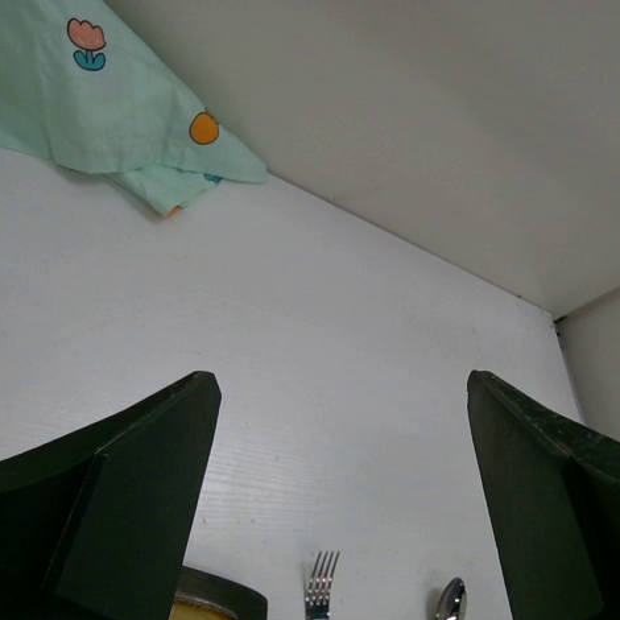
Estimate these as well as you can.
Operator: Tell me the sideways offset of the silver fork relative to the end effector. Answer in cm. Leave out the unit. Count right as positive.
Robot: -3.1
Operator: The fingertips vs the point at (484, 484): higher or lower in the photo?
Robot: Higher.
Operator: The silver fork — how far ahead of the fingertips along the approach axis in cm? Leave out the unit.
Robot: 1.3
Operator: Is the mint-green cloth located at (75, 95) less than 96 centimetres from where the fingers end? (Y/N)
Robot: Y.
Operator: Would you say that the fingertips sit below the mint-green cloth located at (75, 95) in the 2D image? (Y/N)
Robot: Y.
